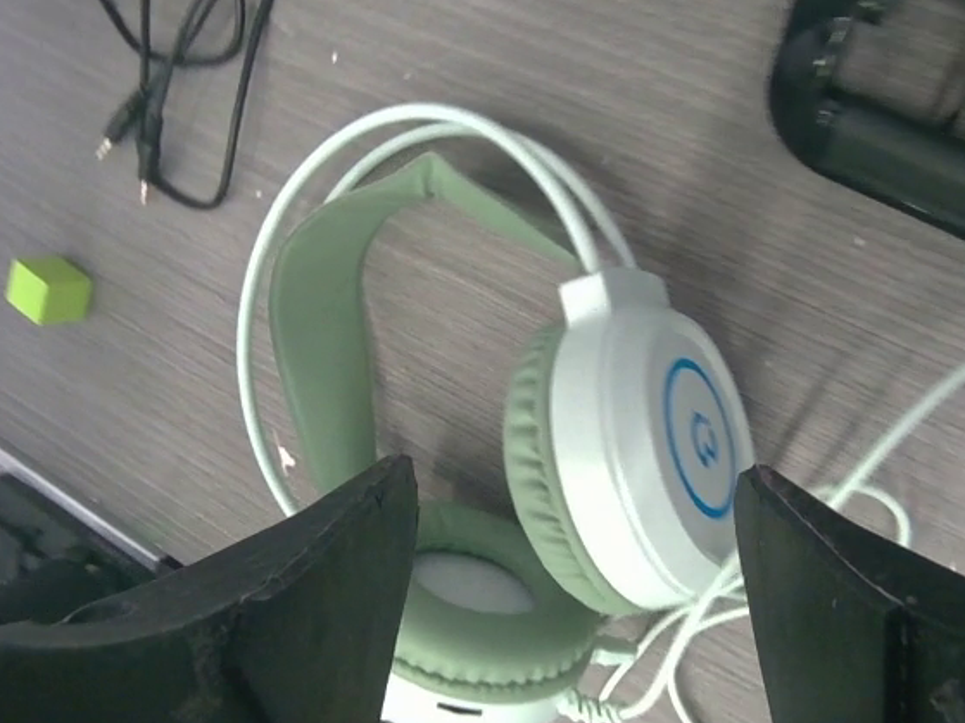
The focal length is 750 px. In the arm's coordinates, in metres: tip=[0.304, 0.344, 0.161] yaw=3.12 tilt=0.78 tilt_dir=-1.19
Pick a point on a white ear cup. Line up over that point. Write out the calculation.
White ear cup: at (649, 427)
Where the gripper would land: (657, 417)
Gap right in the picture ≈ -0.002 m
Gap up in the picture ≈ -0.002 m
Picture right, in the arm's axes = (cos(yaw), sin(yaw)) = (cos(3.12), sin(3.12)) = (-1.000, 0.022)
Picture up, in the arm's axes = (-sin(yaw), cos(yaw)) = (-0.022, -1.000)
Move = gap right × picture right + gap up × picture up = -0.002 × (-1.000, 0.022) + (-0.002) × (-0.022, -1.000) = (0.002, 0.002) m
Target = tip + move = (0.304, 0.344) + (0.002, 0.002) = (0.306, 0.346) m
Length of the move = √(0.002² + 0.002²) = 0.003 m
Lined up already (within 0.02 m)? 0.003 < 0.02, so yes
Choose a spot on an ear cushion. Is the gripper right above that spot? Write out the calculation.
Ear cushion: at (539, 501)
Where the gripper would land: (657, 417)
Gap right in the picture ≈ -0.031 m
Gap up in the picture ≈ -0.024 m
Picture right, in the arm's axes = (cos(yaw), sin(yaw)) = (cos(3.12), sin(3.12)) = (-1.000, 0.022)
Picture up, in the arm's axes = (-sin(yaw), cos(yaw)) = (-0.022, -1.000)
Move = gap right × picture right + gap up × picture up = -0.031 × (-1.000, 0.022) + (-0.024) × (-0.022, -1.000) = (0.032, 0.023) m
Target = tip + move = (0.304, 0.344) + (0.032, 0.023) = (0.336, 0.367) m
Length of the move = √(0.032² + 0.023²) = 0.039 m
Lined up (within 0.02 m)? 0.039 ≥ 0.02, so no
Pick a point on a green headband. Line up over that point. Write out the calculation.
Green headband: at (315, 292)
Where the gripper would land: (657, 417)
Gap right in the picture ≈ -0.157 m
Gap up in the picture ≈ 0.030 m
Picture right, in the arm's axes = (cos(yaw), sin(yaw)) = (cos(3.12), sin(3.12)) = (-1.000, 0.022)
Picture up, in the arm's axes = (-sin(yaw), cos(yaw)) = (-0.022, -1.000)
Move = gap right × picture right + gap up × picture up = -0.157 × (-1.000, 0.022) + 0.030 × (-0.022, -1.000) = (0.156, -0.033) m
Target = tip + move = (0.304, 0.344) + (0.156, -0.033) = (0.460, 0.311) m
Length of the move = √(0.156² + (-0.033)²) = 0.159 m
Lined up already (within 0.02 m)? 0.159 ≥ 0.02, so no
